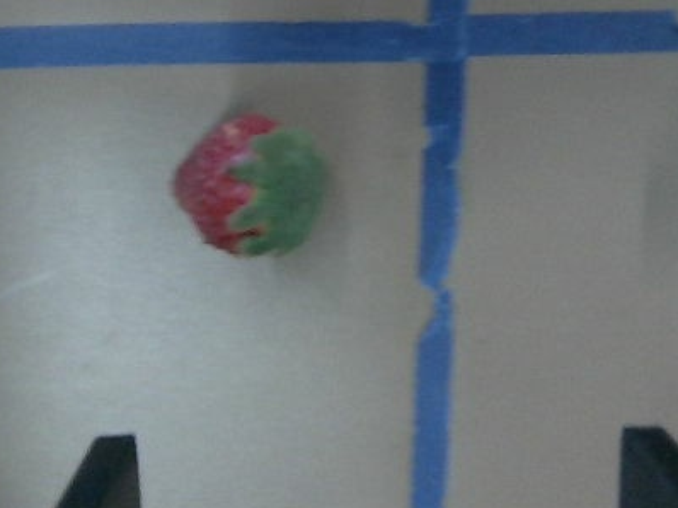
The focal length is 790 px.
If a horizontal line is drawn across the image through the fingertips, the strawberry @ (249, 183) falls above it.
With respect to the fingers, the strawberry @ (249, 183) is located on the left.
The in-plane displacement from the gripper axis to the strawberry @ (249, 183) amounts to 26 millimeters left and 53 millimeters up.
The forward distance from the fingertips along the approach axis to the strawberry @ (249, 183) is 13 millimeters.
